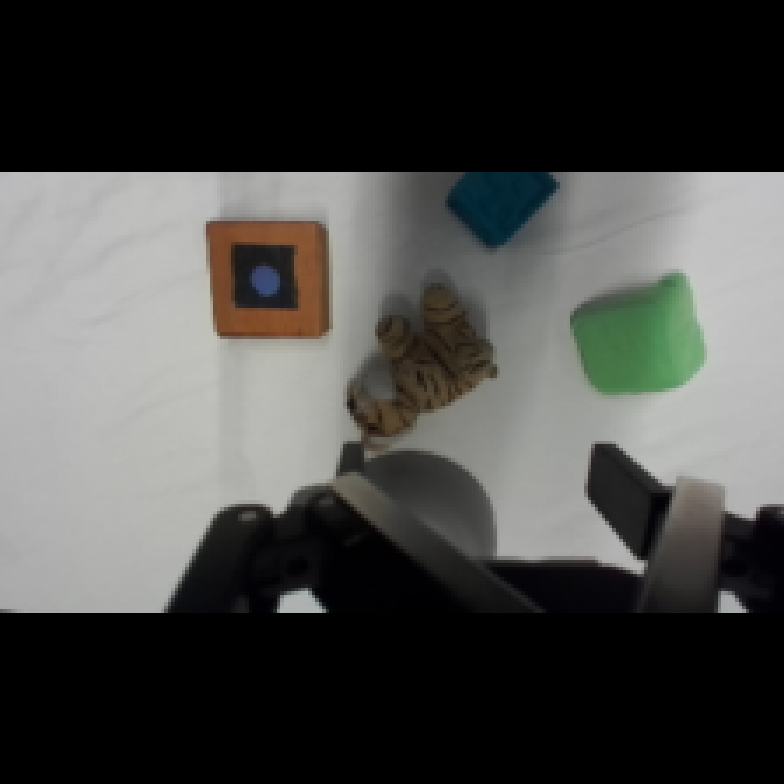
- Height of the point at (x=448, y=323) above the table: 1.0 in
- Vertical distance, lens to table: 15.1 in
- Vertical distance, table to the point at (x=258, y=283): 1.3 in
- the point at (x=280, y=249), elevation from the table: 1.3 in
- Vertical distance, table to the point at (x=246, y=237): 1.3 in
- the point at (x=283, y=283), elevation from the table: 1.3 in
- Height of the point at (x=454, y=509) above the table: 1.7 in
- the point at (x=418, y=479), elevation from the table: 1.1 in
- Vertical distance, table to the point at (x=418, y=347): 1.2 in
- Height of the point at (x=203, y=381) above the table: 0.0 in
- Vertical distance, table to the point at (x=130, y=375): 0.0 in
